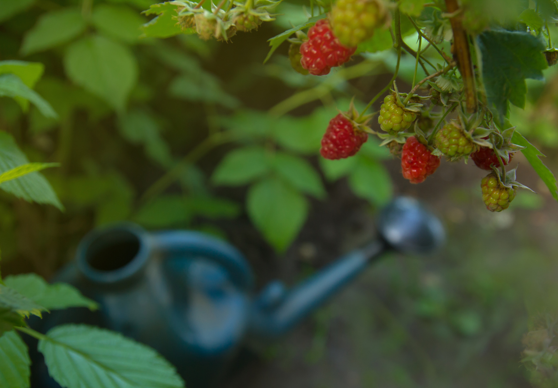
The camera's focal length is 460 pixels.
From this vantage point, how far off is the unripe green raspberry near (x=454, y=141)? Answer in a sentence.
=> The camera is separated from the unripe green raspberry near (x=454, y=141) by 16.6 centimeters.
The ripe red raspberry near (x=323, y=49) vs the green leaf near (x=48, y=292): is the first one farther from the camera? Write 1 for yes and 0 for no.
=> 0
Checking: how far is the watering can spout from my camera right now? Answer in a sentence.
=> The distance from the camera to the watering can spout is 51.3 centimeters.
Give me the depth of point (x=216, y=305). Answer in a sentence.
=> The range from the camera to point (x=216, y=305) is 44.1 centimeters.
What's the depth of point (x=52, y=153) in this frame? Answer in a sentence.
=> Along the camera's viewing axis, point (x=52, y=153) is 56.4 centimeters out.
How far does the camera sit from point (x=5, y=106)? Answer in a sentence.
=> The camera depth at point (x=5, y=106) is 43.4 centimeters.
